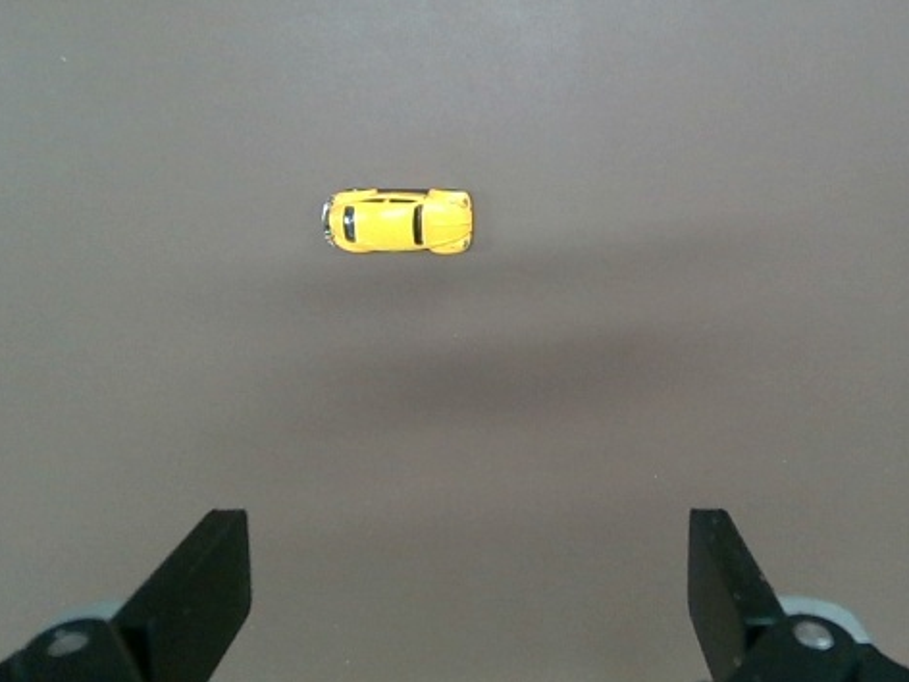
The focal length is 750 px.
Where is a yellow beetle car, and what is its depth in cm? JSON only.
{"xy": [364, 220], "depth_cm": 53.7}
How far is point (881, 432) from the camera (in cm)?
60.7
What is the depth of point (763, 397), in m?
0.599
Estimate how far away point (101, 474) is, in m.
0.599
